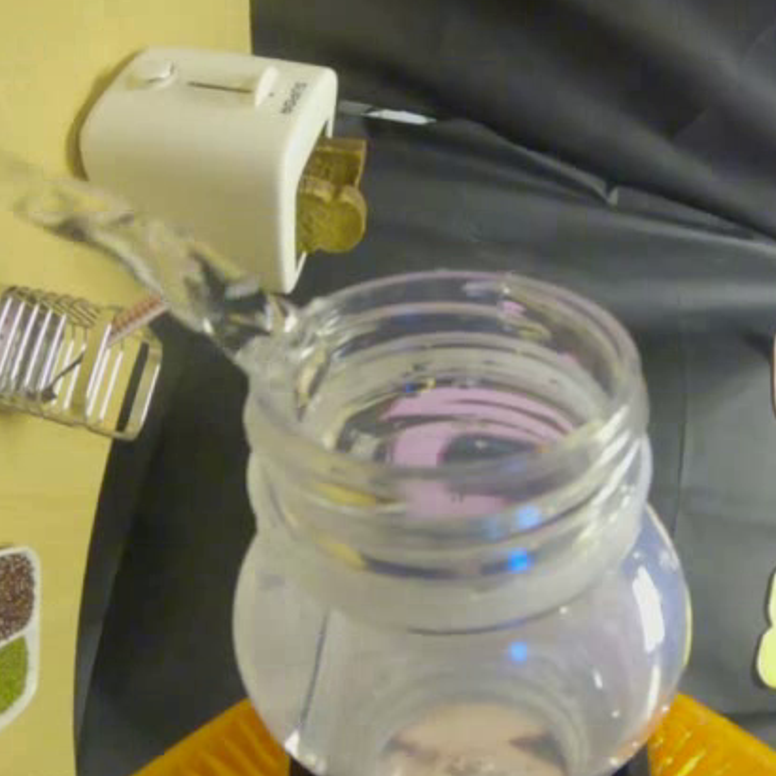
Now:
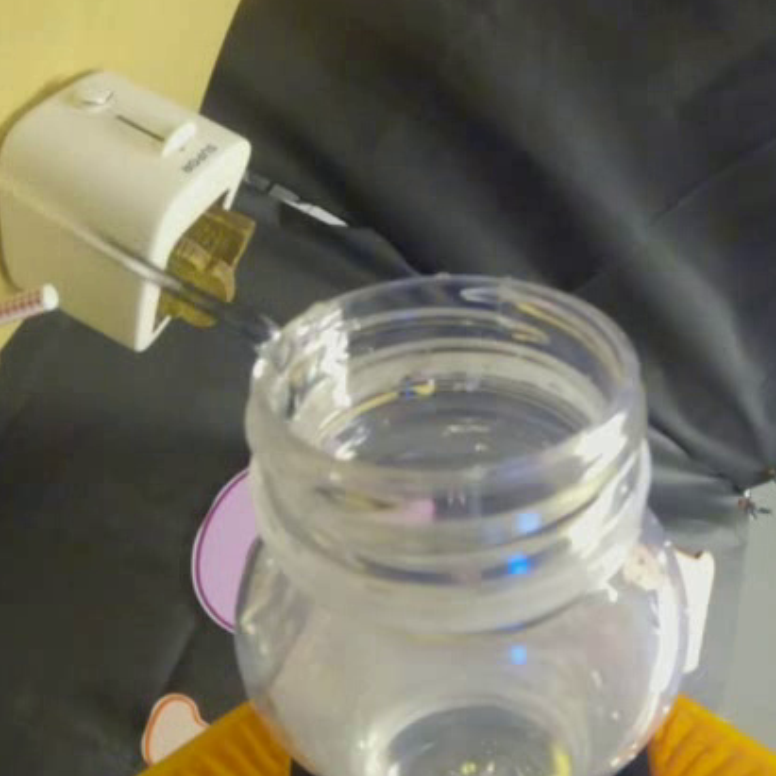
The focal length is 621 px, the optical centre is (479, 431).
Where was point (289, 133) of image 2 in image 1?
[348, 51]
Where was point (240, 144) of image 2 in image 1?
[325, 73]
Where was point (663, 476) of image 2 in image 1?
out of view
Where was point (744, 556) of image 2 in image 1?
out of view
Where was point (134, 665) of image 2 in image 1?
hidden
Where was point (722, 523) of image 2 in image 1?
out of view
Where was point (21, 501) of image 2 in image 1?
[214, 462]
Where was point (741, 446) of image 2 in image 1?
out of view
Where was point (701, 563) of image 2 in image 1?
out of view
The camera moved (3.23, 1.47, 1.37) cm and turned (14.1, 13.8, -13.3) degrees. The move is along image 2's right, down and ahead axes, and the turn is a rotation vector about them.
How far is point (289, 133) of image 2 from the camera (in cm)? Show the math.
Match in image 1: (348, 51)
Lens distortion: too large to triangulate
Estimated depth ~ 74.2 cm
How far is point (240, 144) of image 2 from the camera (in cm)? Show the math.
Match in image 1: (325, 73)
Lens distortion: too large to triangulate
Estimated depth ~ 36.9 cm
